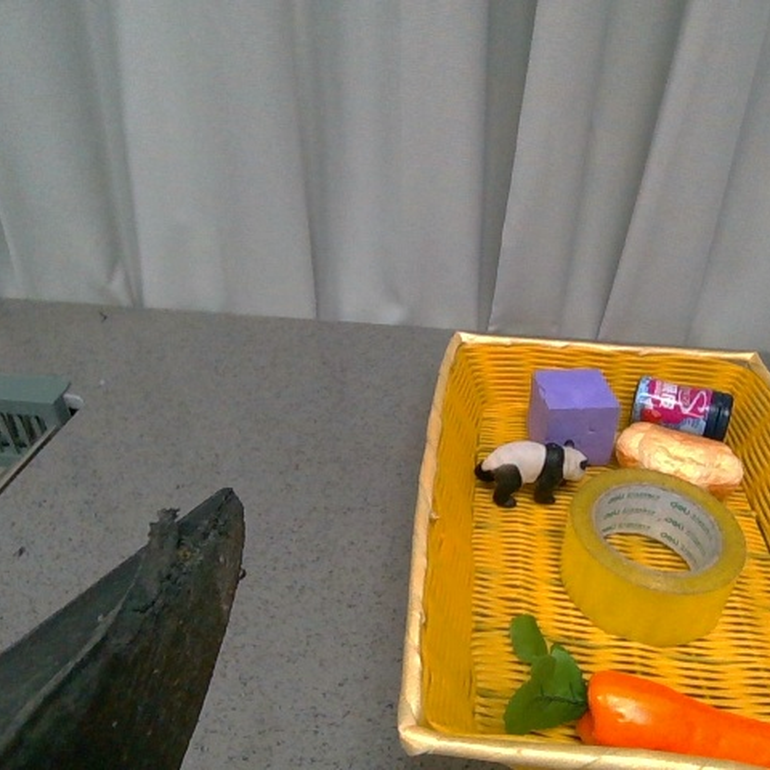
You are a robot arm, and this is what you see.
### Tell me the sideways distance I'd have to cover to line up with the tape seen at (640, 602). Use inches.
Right by 4.1 in.

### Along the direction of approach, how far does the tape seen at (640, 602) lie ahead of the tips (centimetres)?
18.4 cm.

